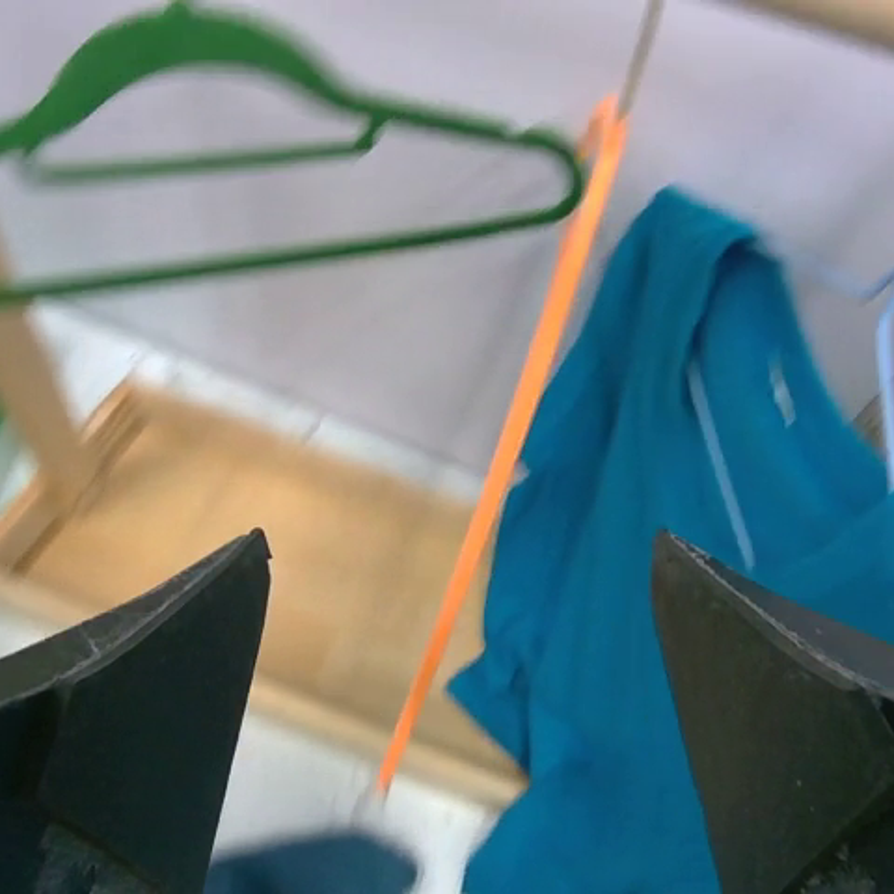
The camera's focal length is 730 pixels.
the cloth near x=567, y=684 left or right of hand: right
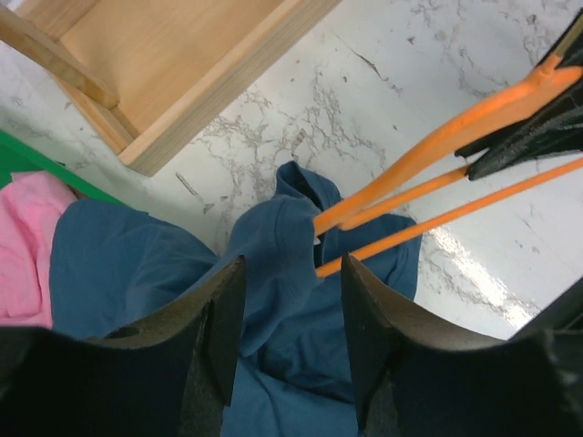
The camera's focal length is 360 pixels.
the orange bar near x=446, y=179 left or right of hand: right
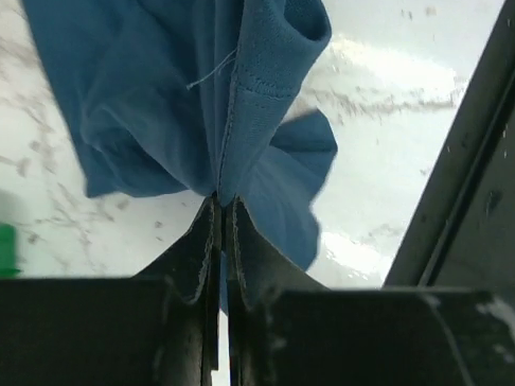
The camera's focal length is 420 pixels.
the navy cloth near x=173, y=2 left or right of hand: left
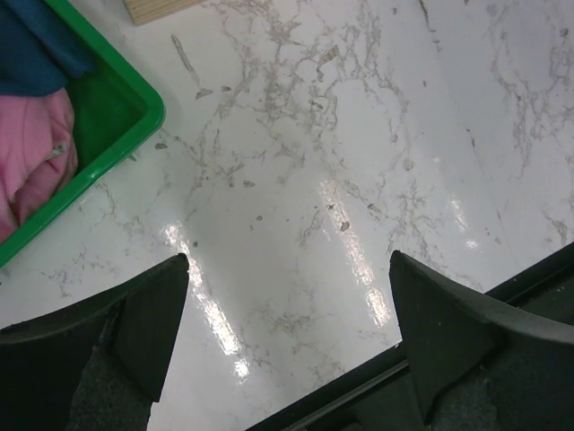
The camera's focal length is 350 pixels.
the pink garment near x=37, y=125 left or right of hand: left
